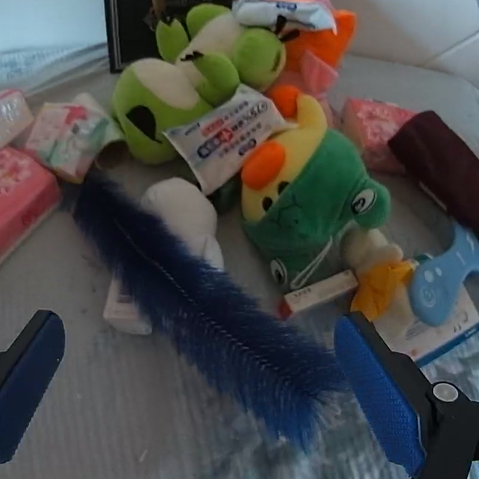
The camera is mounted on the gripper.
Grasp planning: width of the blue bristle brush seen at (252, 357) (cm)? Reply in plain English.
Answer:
Width-wise, the blue bristle brush seen at (252, 357) comes in at 6.2 centimetres.
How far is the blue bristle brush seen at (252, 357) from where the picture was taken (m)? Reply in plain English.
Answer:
From the viewpoint of this photo, the blue bristle brush seen at (252, 357) is 0.223 metres away.
